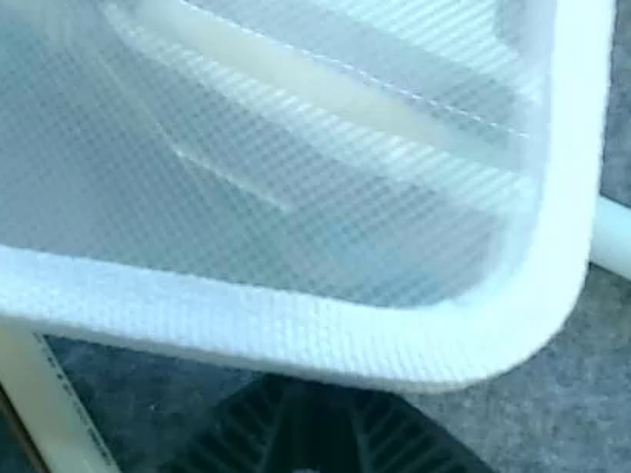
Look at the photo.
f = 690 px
true distance the beige pencil-like stick @ x=36, y=399 to pixel x=182, y=222: 4.7 cm
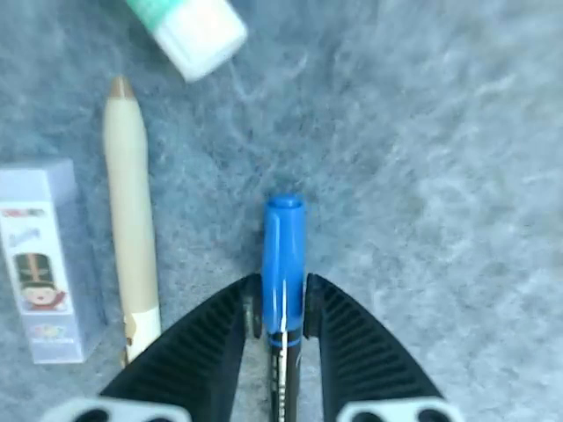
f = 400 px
true distance the blue pen @ x=283, y=232 to pixel x=412, y=331: 6.0 cm
